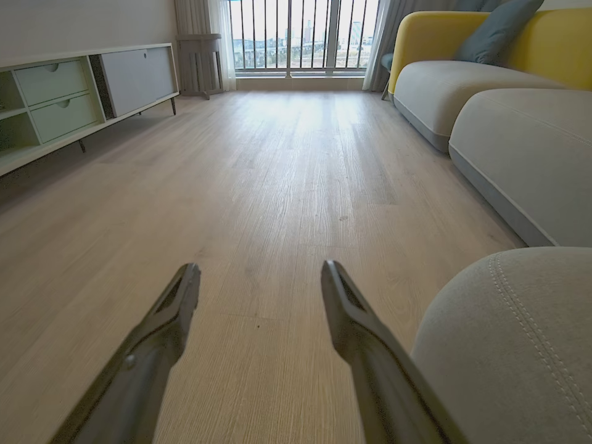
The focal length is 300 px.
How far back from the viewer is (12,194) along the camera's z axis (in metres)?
1.196

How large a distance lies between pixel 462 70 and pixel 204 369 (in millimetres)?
1881

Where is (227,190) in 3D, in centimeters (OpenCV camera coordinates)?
(-28.7, -13.0, 125.5)

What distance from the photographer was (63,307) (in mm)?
689

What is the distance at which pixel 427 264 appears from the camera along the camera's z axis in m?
0.892

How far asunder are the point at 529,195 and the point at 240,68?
338.0cm

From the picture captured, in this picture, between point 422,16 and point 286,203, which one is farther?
point 422,16

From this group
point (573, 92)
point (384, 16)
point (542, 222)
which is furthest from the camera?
point (384, 16)

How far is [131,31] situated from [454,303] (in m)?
2.925

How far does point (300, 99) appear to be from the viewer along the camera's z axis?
2945 millimetres

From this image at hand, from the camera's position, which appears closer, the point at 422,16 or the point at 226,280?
the point at 226,280

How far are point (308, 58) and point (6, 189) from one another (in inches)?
124.48

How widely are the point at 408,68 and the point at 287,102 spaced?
1.075 metres

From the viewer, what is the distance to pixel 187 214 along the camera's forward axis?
1085mm

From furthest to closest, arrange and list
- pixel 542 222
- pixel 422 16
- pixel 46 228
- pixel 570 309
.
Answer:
pixel 422 16
pixel 46 228
pixel 542 222
pixel 570 309

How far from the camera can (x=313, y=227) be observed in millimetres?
1036

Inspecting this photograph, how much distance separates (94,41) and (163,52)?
46.0cm

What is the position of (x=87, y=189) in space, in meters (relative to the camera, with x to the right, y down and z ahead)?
(-0.923, -0.143, 1.240)

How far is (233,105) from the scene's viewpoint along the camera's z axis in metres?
2.765

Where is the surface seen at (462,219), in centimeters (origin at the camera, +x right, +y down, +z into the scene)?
(55.7, -0.9, 110.2)

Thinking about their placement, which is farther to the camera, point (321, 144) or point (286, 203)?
point (321, 144)

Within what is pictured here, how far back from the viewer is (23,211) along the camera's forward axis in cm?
107.8

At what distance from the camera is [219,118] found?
234.5cm
